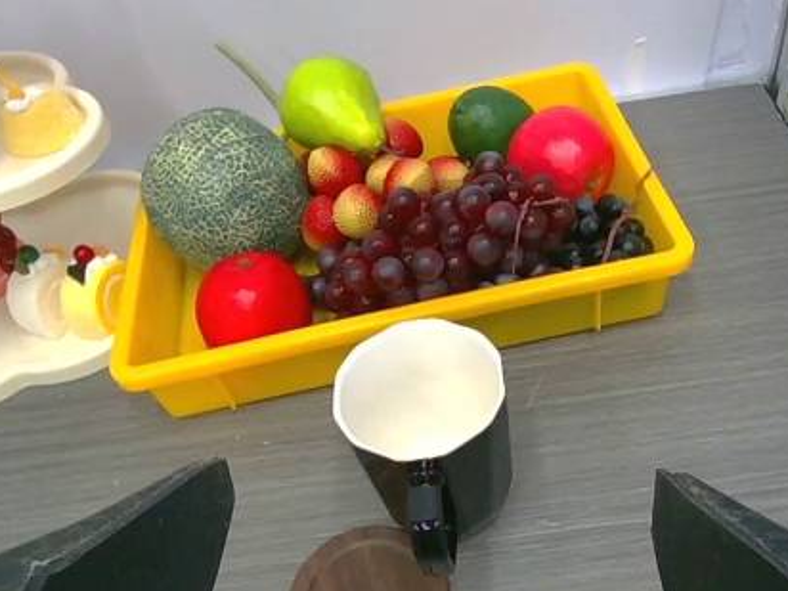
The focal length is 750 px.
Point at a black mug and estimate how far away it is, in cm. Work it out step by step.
Position in the image: (419, 394)
Edge pixels: (384, 329), (494, 520)
Size in the image = √((494 - 384)² + (520 - 329)²) = 220 px
Physical size ≈ 11.8 cm
Distance = focal length · physical size / size in the image = 750 · 11.8 / 220 = 40.2 cm
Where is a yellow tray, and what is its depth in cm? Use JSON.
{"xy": [152, 333], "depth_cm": 50.7}
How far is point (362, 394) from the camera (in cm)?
36.8
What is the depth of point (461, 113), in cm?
56.4
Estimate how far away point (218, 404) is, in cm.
50.3
